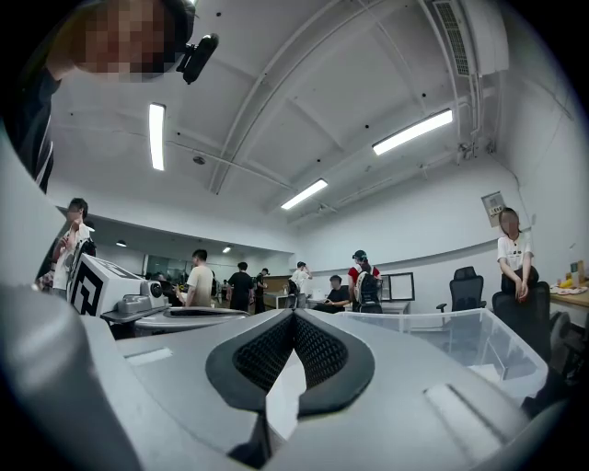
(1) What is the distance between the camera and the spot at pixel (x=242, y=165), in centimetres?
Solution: 258.5 cm
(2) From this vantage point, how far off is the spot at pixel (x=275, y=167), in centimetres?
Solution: 272.0 cm
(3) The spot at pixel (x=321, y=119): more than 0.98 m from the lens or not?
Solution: yes
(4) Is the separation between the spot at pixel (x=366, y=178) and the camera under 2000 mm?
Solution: no
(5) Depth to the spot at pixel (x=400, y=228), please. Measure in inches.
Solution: 94.5 in
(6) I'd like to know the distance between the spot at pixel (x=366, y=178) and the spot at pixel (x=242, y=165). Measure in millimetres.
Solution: 2661 mm
